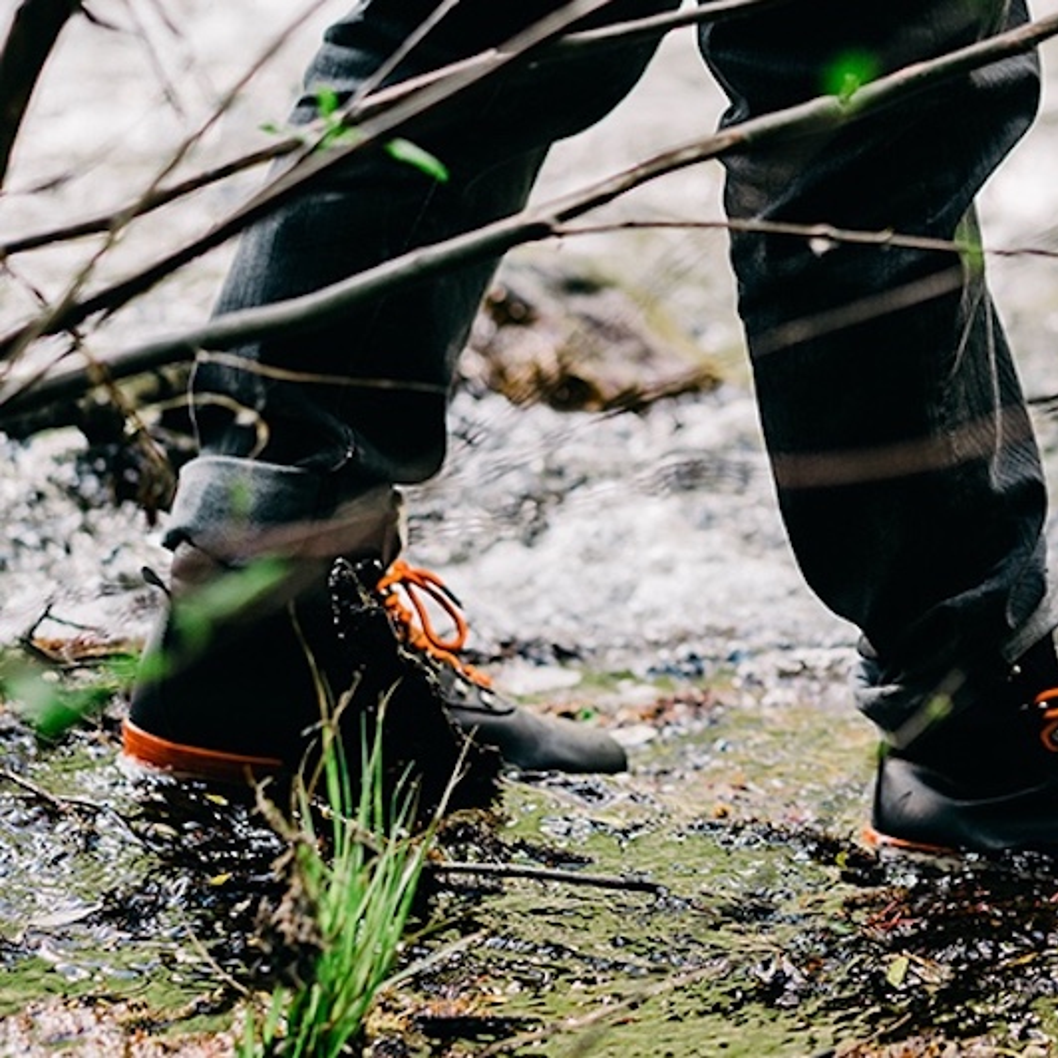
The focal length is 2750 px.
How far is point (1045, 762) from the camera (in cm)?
171.5
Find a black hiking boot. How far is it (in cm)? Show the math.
Position in the image: (325, 667)
Opposite edges: (150, 643), (623, 750)
Size in pixels = √((623 - 150)² + (750 - 643)²) = 485 px
True size ≈ 29.7 cm
Depth = focal length × true size / size in pixels = 2750 × 29.7 / 485 = 168.4 cm
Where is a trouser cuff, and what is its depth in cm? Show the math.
Position in the image: (279, 512)
Opposite edges: (172, 504), (400, 522)
Size in pixels = √((400 - 172)² + (522 - 504)²) = 229 px
True size ≈ 13.7 cm
Depth = focal length × true size / size in pixels = 2750 × 13.7 / 229 = 164.5 cm
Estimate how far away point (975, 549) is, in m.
1.666
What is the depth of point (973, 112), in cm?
157.6
